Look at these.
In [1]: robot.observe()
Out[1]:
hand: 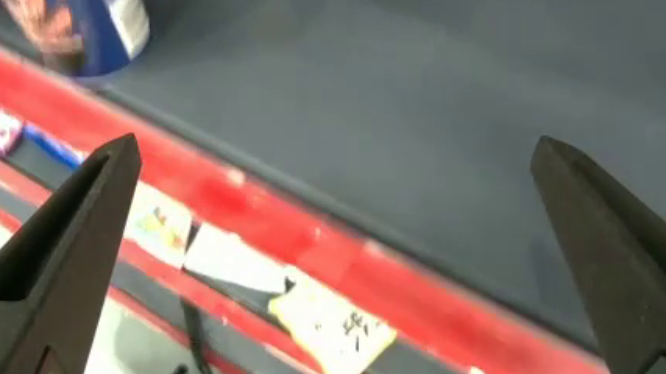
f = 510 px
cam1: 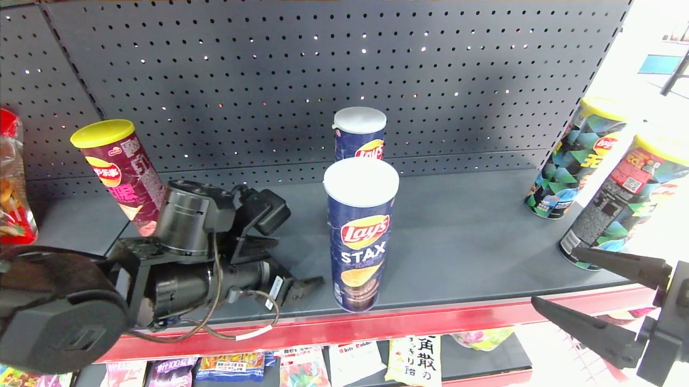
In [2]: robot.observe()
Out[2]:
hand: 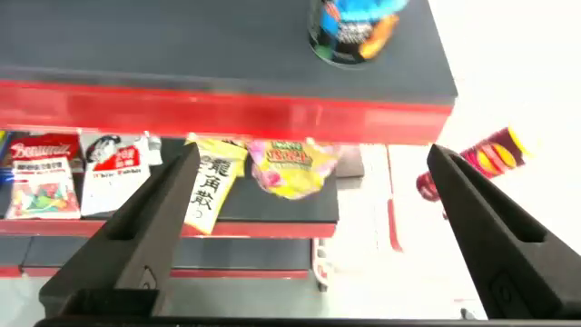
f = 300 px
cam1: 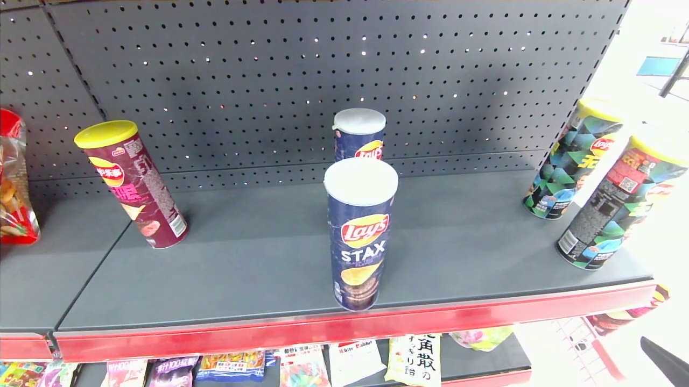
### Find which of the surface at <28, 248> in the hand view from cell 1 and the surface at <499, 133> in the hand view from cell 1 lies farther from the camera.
the surface at <499, 133> in the hand view from cell 1

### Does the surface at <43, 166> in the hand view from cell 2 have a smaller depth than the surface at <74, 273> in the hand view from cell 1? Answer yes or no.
no

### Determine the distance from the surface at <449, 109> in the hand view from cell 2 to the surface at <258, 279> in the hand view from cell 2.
942 millimetres

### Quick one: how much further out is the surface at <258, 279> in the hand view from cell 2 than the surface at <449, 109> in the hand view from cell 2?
797 millimetres

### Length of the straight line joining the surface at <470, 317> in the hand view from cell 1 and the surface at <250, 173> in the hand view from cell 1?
119 millimetres

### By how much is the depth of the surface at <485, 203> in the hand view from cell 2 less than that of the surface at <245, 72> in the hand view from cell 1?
195 millimetres

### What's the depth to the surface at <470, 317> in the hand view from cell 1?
224 millimetres

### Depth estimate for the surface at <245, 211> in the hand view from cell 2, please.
610 millimetres

